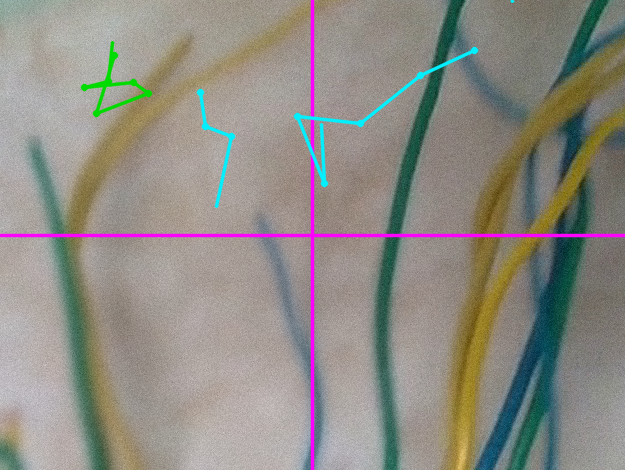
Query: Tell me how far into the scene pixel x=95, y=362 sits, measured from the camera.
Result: 25.0cm
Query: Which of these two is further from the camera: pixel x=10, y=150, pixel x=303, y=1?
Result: pixel x=10, y=150
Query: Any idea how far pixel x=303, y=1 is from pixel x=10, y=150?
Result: 10.8cm
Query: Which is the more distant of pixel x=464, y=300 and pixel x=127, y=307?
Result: pixel x=127, y=307
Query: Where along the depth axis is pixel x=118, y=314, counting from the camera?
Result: 25.8cm
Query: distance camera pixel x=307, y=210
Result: 23.3cm
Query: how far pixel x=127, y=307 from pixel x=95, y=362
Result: 1.7cm
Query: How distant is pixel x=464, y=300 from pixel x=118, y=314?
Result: 10.3cm
